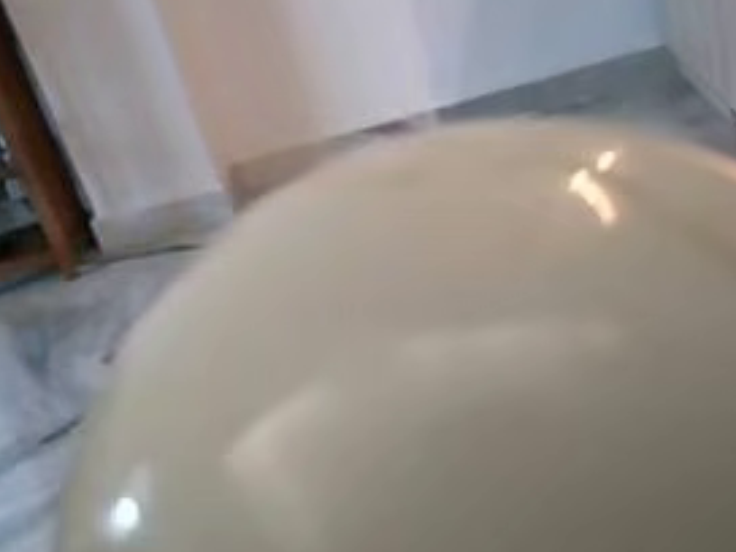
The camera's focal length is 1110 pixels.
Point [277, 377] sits 5.7 cm from the camera.
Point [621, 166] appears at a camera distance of 6.7 cm.
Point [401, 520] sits 5.1 cm from the camera.
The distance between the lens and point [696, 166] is 7.0 cm.
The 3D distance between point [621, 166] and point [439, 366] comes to 2.1 cm.
